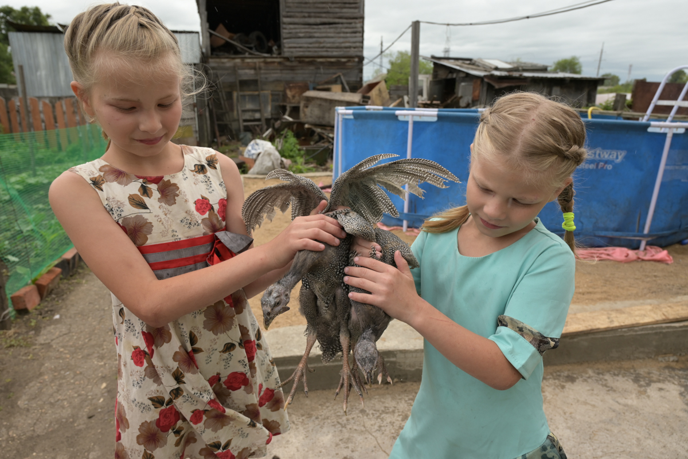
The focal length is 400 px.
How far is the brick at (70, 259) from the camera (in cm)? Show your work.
Opposite edges: (64, 253), (73, 273)
Real size ≈ 27.9 cm
Size in the image = √((73 - 64)² + (273 - 253)²) = 22 px
Depth = focal length · real size / size in the image = 400 · 27.9 / 22 = 507.3 cm
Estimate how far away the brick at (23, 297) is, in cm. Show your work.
Opposite edges: (12, 303), (39, 293)
Real size ≈ 29.2 cm
Size in the image = √((39 - 12)² + (303 - 293)²) = 29 px
Depth = focal length · real size / size in the image = 400 · 29.2 / 29 = 402.8 cm
